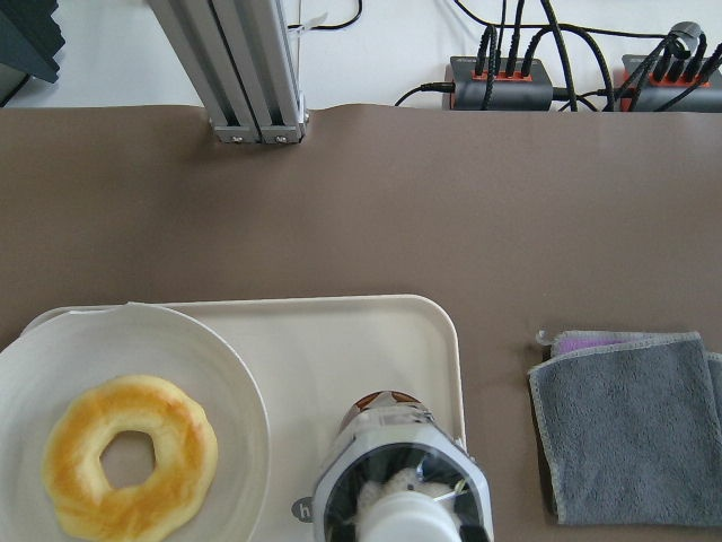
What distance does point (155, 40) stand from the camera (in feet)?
1.790

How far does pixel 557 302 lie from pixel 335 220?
0.175m

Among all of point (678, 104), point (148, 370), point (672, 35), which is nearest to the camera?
point (148, 370)

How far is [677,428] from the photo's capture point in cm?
35.6

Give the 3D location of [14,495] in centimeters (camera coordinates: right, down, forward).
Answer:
(-22.6, 14.7, 33.7)

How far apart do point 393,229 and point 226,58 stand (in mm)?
165

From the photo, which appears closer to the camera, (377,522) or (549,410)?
(377,522)

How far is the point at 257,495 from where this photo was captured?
1.097 feet

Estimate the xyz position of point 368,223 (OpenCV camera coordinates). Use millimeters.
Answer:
(5, -35, 394)

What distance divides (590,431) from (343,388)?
17.1cm

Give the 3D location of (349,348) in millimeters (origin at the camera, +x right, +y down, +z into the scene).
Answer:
(-9, 56, 372)

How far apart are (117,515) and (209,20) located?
291 mm

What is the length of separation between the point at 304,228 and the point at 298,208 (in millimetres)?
17

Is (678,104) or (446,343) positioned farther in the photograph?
(678,104)

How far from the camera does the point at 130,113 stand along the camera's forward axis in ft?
1.348

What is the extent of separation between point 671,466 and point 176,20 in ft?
1.346

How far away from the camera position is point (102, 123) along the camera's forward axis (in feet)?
1.341

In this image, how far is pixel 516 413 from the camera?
1.200 feet

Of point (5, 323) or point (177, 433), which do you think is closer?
point (177, 433)

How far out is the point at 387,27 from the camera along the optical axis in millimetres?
556

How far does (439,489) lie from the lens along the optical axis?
6.93 inches

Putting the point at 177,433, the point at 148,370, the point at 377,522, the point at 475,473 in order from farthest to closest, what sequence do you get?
the point at 148,370, the point at 177,433, the point at 475,473, the point at 377,522

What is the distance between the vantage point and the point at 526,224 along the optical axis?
39.6 centimetres
